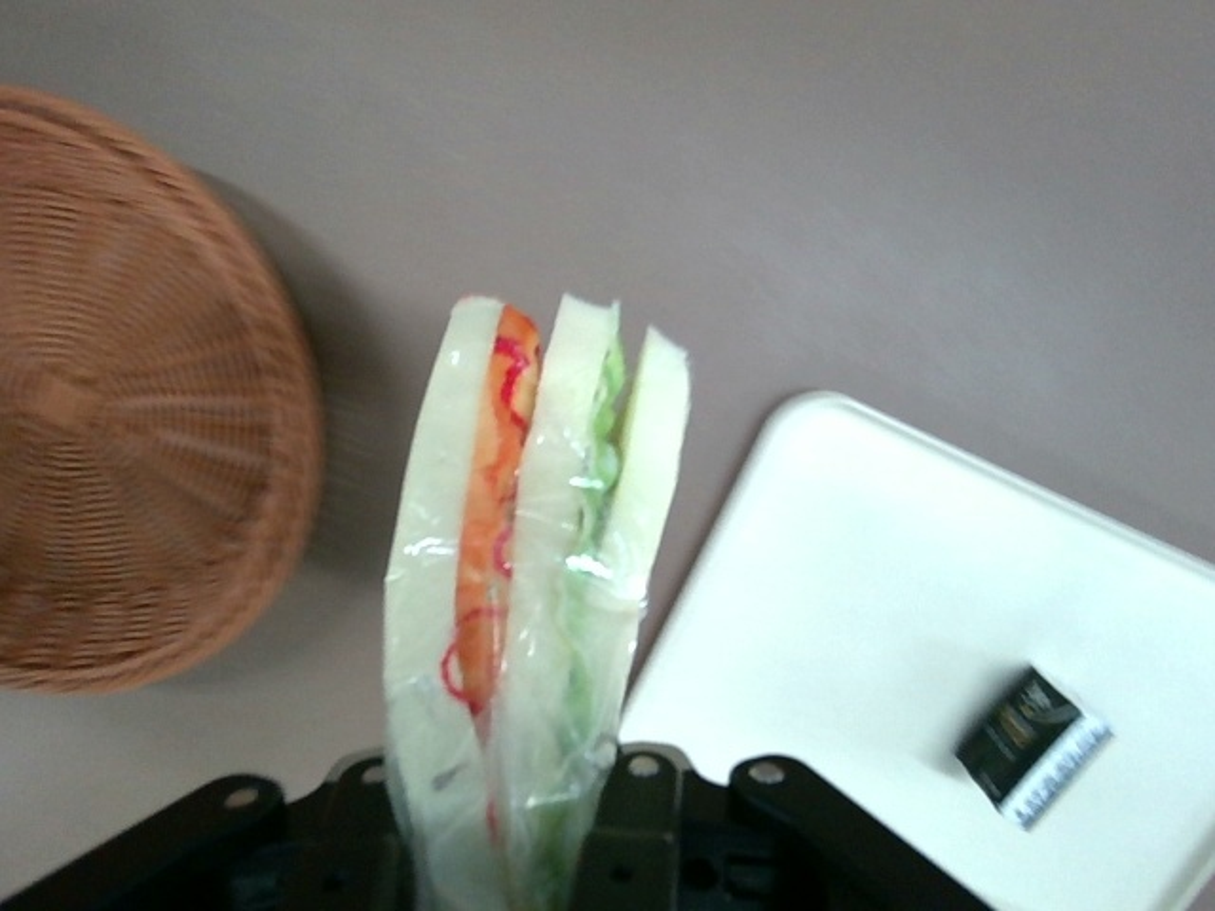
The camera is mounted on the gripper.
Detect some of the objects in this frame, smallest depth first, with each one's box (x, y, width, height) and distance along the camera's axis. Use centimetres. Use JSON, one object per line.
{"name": "brown wicker basket", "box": [0, 87, 321, 604], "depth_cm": 38.9}
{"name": "small black box", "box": [955, 668, 157, 161], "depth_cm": 39.4}
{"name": "white tray", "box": [623, 393, 592, 518], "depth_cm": 42.4}

